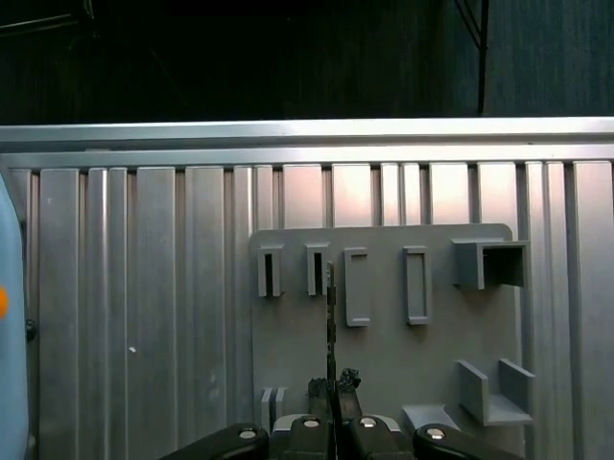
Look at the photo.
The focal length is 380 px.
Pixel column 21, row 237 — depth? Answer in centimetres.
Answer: Its depth is about 28.2 cm.
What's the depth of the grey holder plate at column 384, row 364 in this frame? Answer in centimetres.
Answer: About 29.7 cm from the camera.
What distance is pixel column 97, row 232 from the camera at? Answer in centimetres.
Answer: 30.6 cm from the camera.
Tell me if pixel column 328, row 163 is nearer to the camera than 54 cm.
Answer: Yes
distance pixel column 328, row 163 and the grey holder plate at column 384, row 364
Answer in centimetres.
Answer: Straight line: 16.6 cm.
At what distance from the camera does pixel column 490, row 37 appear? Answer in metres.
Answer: About 1.165 m from the camera.
